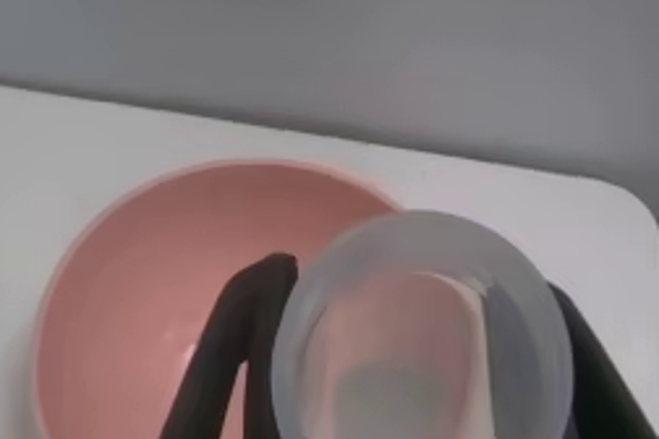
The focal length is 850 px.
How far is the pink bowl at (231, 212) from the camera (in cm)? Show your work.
Real span ≈ 12.9 cm
Edges: (45, 437), (292, 163)
Apparent span = √((292 − 45)² + (437 − 163)²) = 369 px
Depth = focal length × real span / apparent span = 850 × 12.9 / 369 = 29.7 cm
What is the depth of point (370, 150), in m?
0.403
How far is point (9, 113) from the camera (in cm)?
39.5
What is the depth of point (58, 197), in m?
0.380
